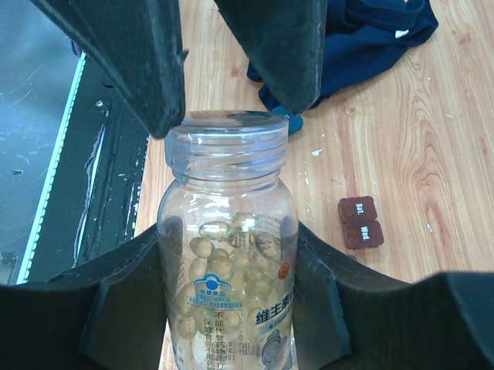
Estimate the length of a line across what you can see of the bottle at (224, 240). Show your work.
Physical size ≈ 4.4 cm
Endpoints: (160, 240), (296, 240)
Apparent size = 296 − 160 = 136 px
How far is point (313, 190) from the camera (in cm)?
37.4
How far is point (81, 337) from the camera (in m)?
0.060
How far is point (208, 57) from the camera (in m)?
0.458
